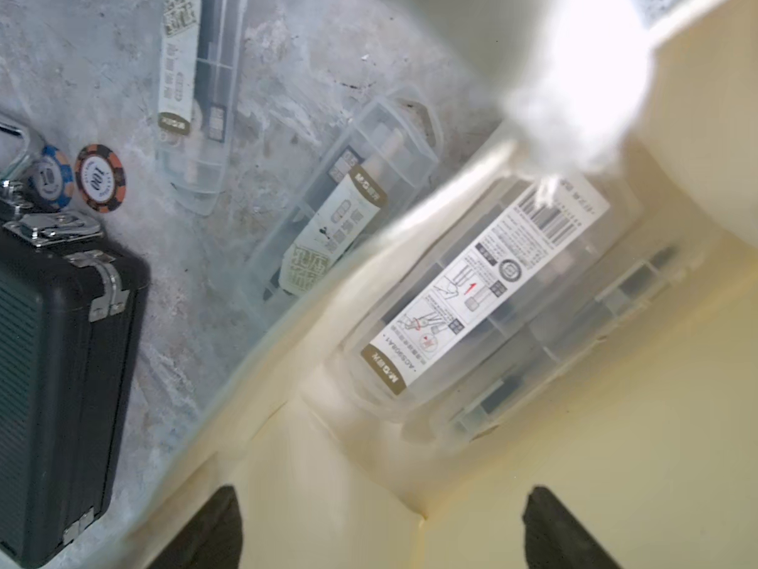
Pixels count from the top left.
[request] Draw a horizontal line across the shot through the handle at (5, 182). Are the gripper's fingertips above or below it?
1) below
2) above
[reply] 1
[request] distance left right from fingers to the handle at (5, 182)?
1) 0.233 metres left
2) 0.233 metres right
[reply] 1
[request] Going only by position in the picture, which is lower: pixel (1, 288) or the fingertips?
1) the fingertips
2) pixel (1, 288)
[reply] 1
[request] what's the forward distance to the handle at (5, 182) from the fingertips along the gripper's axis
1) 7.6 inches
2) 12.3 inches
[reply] 1
